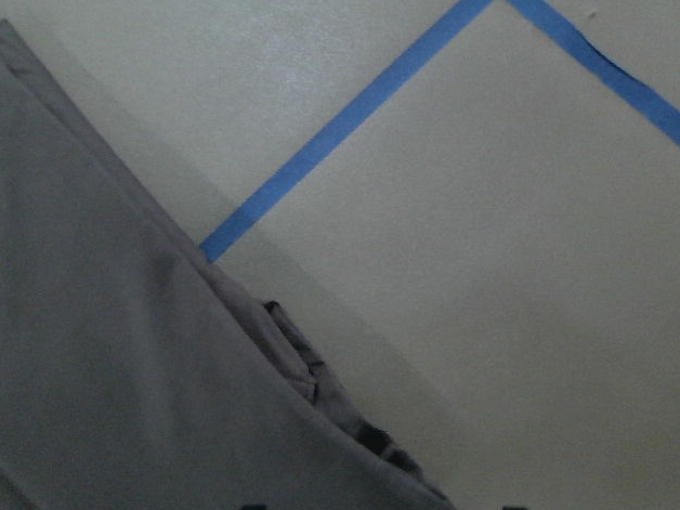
camera-to-point (x=554, y=229) distance ... 19 cm.
point (x=195, y=249) distance from viewpoint ... 20 cm.
estimated depth of point (x=392, y=287) ... 19 cm.
lens-to-point (x=439, y=113) distance ... 20 cm.
point (x=380, y=35) depth ... 21 cm.
point (x=168, y=497) observed depth ... 20 cm.
